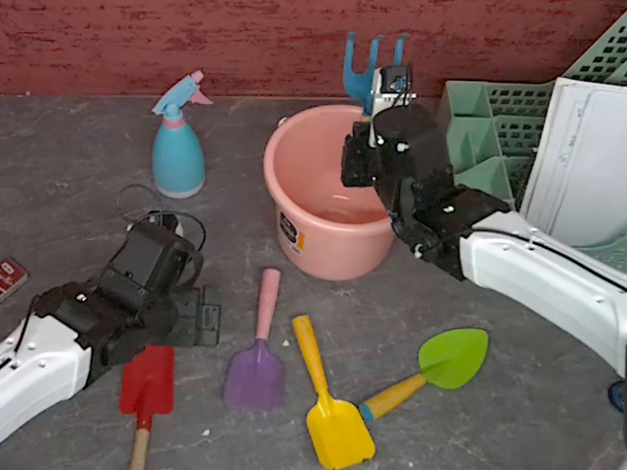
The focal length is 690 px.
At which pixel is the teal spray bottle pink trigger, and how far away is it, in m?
(179, 158), 1.068 m
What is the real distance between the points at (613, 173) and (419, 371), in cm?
36.8
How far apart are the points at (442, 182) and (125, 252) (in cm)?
31.9
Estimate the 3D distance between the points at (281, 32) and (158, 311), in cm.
59.6
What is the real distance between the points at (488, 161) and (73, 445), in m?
0.71
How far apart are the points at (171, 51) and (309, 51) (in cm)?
23.8
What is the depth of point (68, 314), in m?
0.59
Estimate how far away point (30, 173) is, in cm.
113.1
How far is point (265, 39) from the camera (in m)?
1.17
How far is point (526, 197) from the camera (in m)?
0.96
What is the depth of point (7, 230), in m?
1.06
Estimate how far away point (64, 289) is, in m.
0.61
